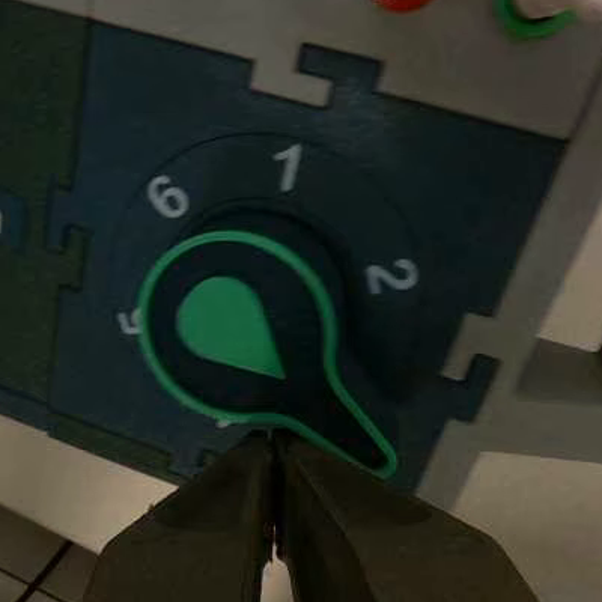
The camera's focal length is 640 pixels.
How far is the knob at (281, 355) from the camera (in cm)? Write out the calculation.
Real size ≈ 3.9 cm
Endpoints: (174, 398), (342, 331)
Size in pixels = √((342 − 174)² + (398 − 331)²) = 181 px
Depth = focal length × real size ÷ size in pixels = 640 × 3.9 ÷ 181 = 13.8 cm
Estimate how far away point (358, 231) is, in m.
0.135
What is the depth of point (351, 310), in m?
0.142
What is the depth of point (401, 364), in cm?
14.3
